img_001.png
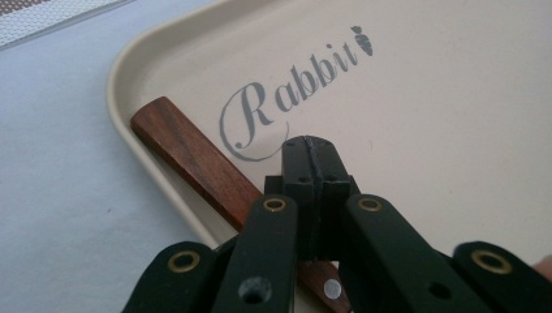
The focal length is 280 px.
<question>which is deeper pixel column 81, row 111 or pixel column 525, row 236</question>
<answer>pixel column 525, row 236</answer>
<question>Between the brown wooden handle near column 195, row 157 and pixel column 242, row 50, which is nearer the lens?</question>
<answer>brown wooden handle near column 195, row 157</answer>
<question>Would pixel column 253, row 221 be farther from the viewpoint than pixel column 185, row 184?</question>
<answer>nope</answer>
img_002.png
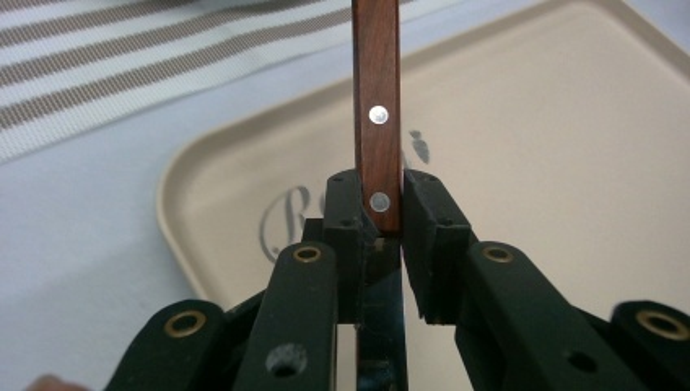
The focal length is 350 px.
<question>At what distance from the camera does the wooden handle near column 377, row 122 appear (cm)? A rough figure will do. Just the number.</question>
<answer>10</answer>
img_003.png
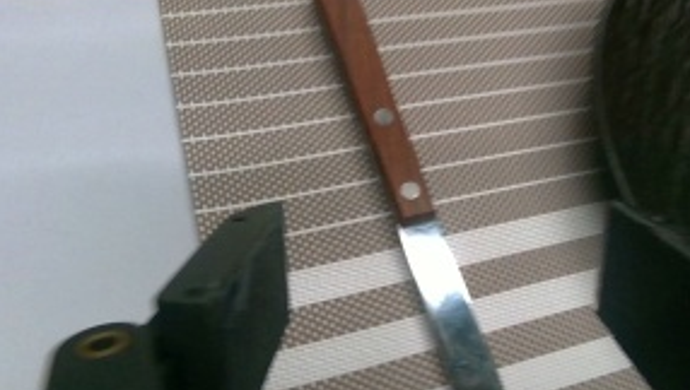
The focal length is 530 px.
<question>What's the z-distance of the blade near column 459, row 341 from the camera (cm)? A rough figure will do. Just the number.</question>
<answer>15</answer>
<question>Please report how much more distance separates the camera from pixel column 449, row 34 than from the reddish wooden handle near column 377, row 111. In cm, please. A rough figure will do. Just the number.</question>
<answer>3</answer>
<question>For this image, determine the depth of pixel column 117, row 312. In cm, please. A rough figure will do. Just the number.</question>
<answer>16</answer>
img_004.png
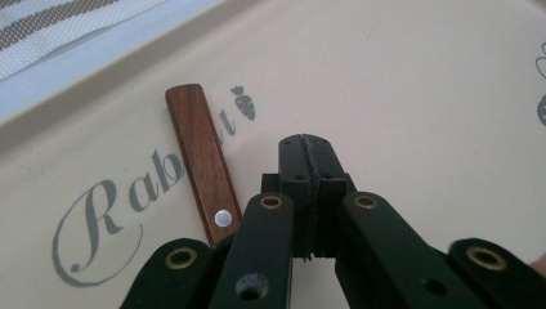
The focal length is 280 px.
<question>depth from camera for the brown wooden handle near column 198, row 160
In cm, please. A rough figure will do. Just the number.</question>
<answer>11</answer>
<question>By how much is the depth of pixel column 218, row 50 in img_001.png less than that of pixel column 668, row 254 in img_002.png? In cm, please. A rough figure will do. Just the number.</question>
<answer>7</answer>
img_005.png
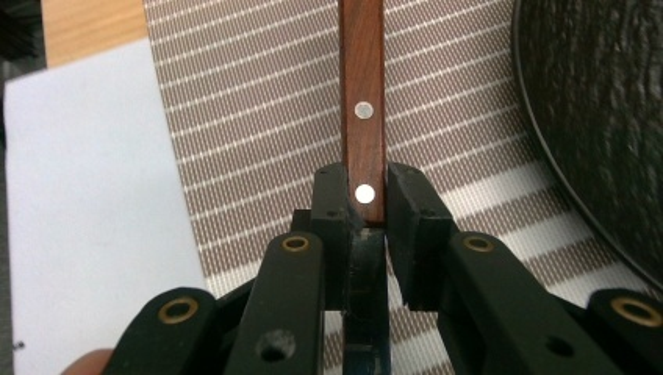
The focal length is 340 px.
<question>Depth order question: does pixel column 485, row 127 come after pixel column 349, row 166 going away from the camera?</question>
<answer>yep</answer>
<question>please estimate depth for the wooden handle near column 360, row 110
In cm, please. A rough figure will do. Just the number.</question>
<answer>10</answer>
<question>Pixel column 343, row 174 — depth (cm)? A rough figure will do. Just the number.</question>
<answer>9</answer>
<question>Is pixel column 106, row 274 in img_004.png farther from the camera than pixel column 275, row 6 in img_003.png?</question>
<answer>nope</answer>
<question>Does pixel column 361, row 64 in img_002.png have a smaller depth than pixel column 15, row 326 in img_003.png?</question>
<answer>yep</answer>
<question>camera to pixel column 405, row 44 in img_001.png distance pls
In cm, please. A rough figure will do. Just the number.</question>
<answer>16</answer>
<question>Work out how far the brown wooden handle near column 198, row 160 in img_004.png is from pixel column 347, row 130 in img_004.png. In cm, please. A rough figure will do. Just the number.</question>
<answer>7</answer>
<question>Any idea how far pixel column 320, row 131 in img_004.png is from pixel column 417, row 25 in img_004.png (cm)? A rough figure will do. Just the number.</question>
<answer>12</answer>
